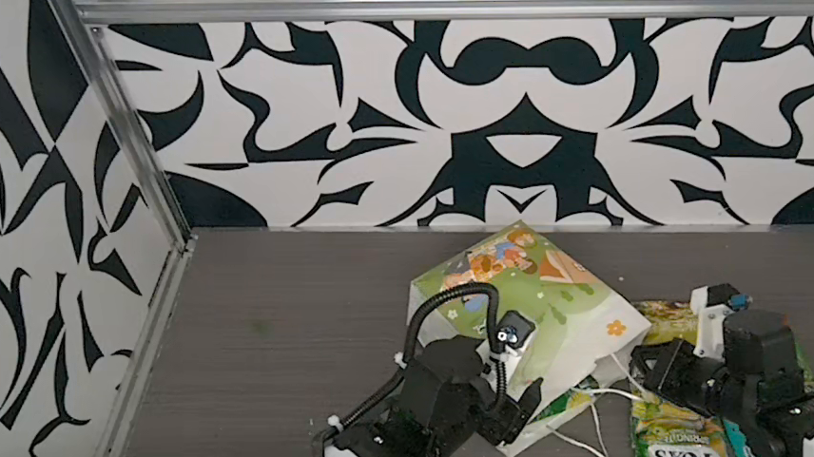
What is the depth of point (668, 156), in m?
1.173
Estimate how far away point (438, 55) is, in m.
1.035
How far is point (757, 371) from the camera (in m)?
0.689
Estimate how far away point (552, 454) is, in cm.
96.7
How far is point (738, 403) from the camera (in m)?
0.728
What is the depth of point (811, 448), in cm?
61.8
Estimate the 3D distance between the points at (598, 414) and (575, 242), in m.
0.370
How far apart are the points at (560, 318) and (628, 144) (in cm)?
34.8
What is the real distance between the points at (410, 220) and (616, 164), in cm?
36.9
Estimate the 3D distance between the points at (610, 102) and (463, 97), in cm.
22.5
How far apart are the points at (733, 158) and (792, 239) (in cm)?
19.9
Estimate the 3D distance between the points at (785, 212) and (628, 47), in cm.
44.4
